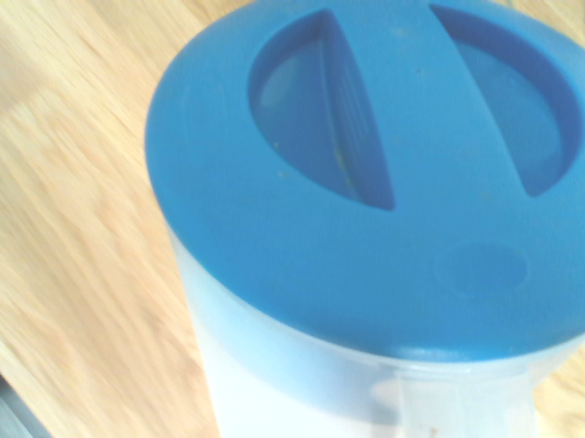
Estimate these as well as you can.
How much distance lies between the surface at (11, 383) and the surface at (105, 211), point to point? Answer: around 5 inches
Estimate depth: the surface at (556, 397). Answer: around 15 inches
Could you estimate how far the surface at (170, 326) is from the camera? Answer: around 15 inches
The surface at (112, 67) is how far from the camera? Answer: around 15 inches
